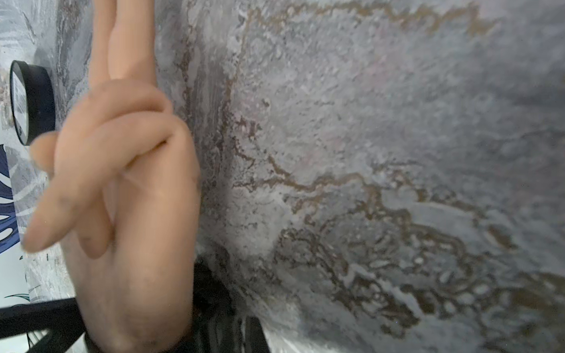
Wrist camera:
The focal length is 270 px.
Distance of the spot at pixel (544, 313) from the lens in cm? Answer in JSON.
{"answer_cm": 7.1}
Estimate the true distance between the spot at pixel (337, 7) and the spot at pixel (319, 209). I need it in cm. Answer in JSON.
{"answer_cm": 6.2}
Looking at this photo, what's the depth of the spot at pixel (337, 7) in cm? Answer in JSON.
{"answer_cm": 8.9}
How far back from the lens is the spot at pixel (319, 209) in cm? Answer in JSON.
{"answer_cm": 9.9}
